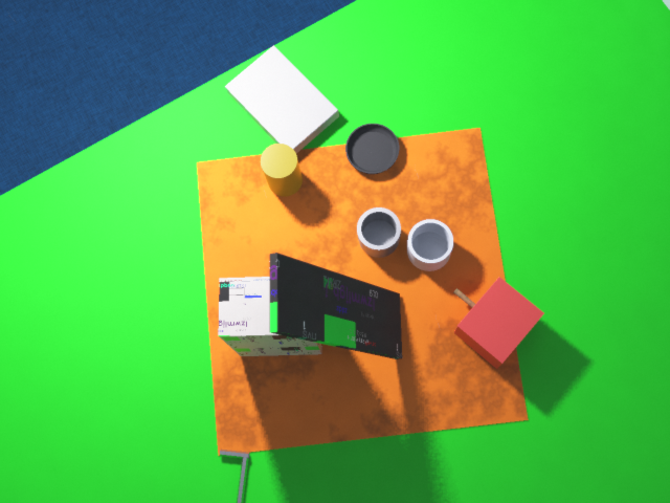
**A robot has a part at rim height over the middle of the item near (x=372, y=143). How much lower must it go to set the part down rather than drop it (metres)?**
0.01

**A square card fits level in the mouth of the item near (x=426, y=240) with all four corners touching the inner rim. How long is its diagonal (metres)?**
0.04

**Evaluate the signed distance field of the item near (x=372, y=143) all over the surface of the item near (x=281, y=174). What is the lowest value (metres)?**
0.06

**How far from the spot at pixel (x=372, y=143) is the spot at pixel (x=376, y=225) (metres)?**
0.11

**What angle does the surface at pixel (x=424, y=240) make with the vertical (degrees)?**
89

